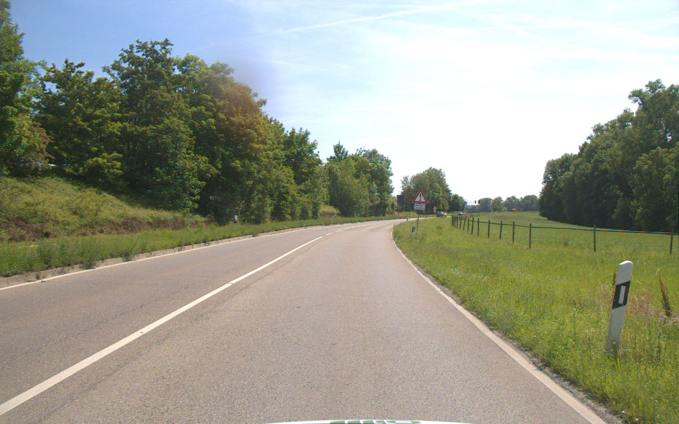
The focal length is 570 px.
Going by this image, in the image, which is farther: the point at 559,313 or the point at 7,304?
the point at 7,304

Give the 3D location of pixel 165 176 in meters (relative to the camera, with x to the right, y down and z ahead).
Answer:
(-10.73, -1.83, 34.14)

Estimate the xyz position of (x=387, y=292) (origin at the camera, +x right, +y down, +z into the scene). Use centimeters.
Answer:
(80, 151, 1077)

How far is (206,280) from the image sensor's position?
11652 millimetres

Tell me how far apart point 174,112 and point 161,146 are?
2.96 meters

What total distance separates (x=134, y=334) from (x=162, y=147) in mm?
30006

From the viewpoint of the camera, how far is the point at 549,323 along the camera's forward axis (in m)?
6.42

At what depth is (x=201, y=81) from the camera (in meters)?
42.3

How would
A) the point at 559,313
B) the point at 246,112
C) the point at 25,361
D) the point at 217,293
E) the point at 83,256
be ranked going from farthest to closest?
the point at 246,112, the point at 83,256, the point at 217,293, the point at 559,313, the point at 25,361

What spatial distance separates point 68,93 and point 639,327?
3260 centimetres

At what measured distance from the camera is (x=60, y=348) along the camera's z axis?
595cm

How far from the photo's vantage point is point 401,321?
7.85 m

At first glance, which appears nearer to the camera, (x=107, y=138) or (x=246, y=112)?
(x=107, y=138)

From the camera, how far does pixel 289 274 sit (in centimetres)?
1323

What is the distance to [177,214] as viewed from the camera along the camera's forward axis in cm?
3360

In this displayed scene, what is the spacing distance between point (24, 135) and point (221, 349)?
23116 millimetres

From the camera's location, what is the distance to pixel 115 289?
10098 mm

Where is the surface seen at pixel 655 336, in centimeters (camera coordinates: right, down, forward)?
(317, 125, 584)

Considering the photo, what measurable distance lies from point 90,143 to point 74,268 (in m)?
21.2

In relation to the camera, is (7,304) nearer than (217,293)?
Yes

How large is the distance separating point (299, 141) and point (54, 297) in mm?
65848

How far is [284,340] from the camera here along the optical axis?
6.70 metres

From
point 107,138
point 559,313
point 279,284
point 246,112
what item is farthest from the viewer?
point 246,112
